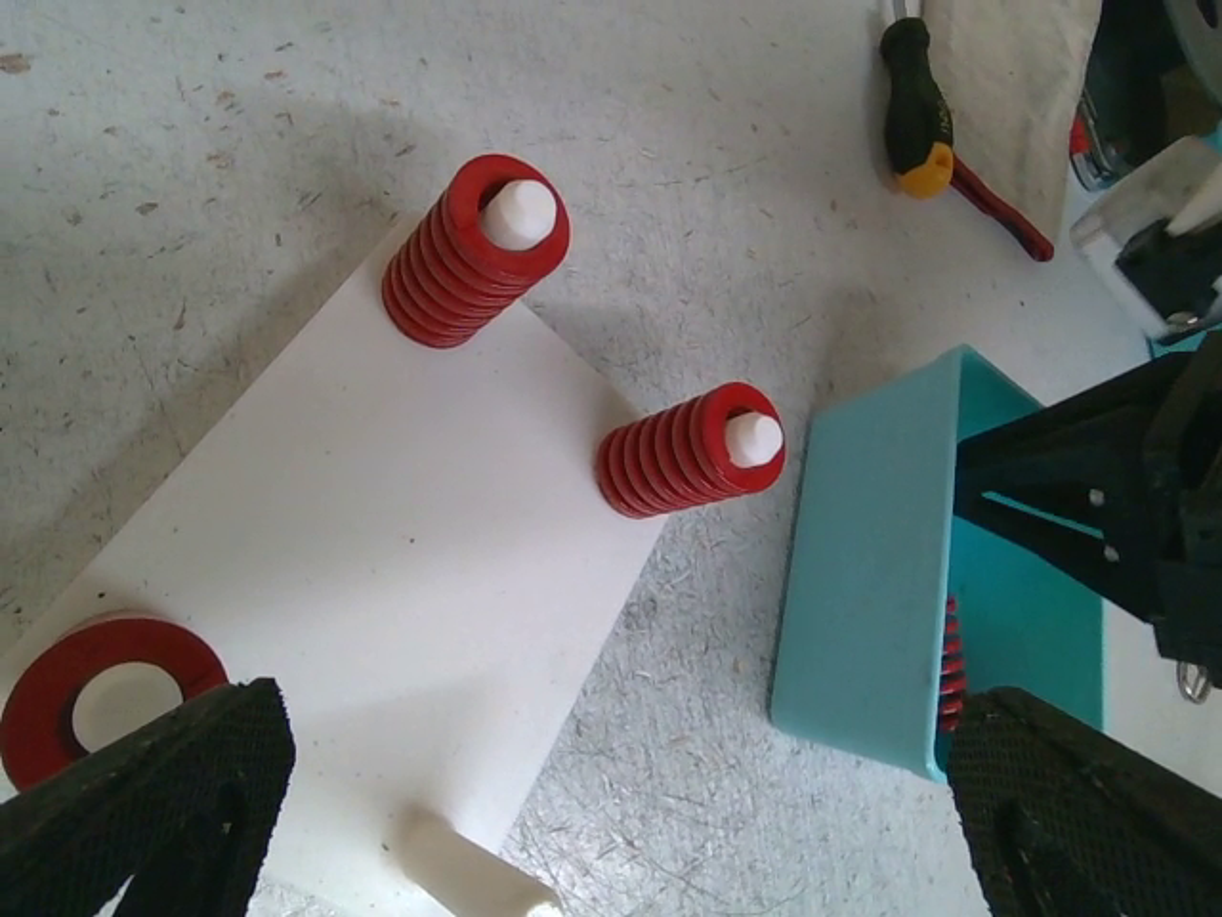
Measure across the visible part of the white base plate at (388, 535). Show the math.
Physical size ≈ 12.1 cm
Opposite edges: (199, 443), (545, 758)
Apparent size = √((545 − 199)² + (758 − 443)²) = 468 px
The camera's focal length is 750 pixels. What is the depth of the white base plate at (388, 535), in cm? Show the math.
Depth = focal length × physical size / apparent size = 750 × 12.1 / 468 = 19.4 cm
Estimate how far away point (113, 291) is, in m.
0.177
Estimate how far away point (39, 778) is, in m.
0.104
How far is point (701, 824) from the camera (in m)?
0.249
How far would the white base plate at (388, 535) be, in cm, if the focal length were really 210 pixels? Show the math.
Depth = focal length × physical size / apparent size = 210 × 12.1 / 468 = 5.4 cm
